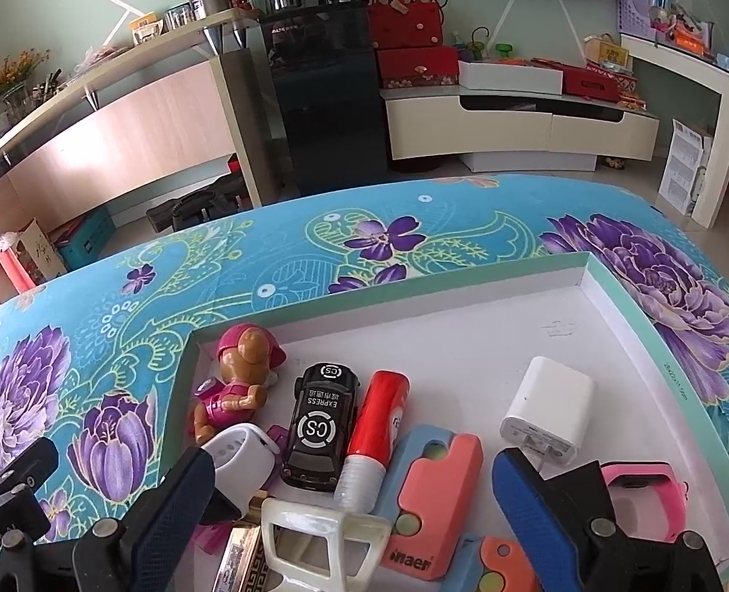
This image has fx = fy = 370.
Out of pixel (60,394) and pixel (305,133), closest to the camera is pixel (60,394).
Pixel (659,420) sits sixteen centimetres from the camera.
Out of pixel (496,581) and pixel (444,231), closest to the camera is pixel (496,581).
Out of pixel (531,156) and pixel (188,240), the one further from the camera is pixel (531,156).
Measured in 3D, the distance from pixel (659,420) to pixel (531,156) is one hundred forty-one centimetres.
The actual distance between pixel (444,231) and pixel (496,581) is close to twenty-six centimetres.
